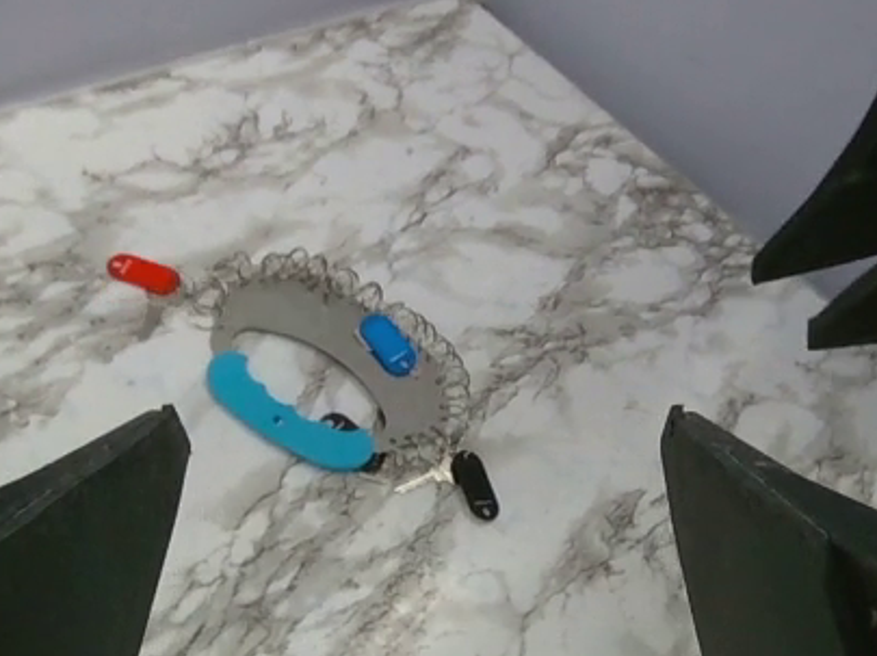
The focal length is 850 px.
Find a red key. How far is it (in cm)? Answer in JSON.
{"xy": [137, 271], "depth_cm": 55.5}
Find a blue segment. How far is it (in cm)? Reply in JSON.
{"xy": [338, 451], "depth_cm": 51.4}
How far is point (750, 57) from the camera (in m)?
0.749
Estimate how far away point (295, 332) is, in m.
0.564
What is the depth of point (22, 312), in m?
0.519
